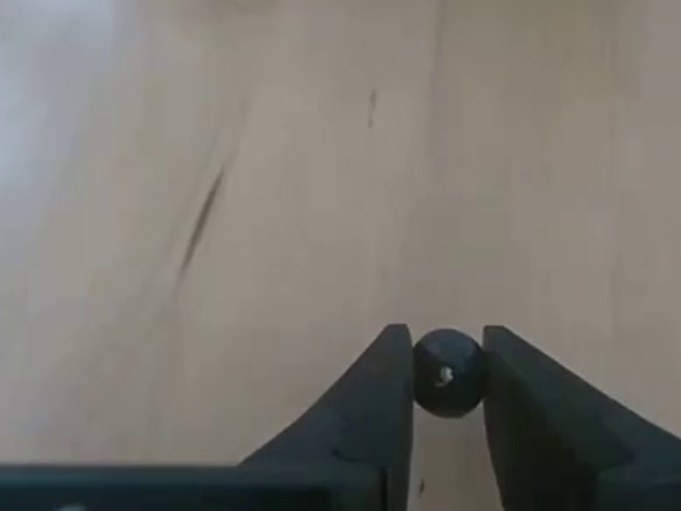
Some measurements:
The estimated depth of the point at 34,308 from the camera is 153 mm.
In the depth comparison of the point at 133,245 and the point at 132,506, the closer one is the point at 132,506.
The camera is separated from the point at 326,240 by 144 mm.
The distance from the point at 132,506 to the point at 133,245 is 128 mm.
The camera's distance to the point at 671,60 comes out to 145 mm.
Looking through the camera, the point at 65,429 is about 138 mm away.
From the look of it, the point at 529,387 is 78 mm from the camera.
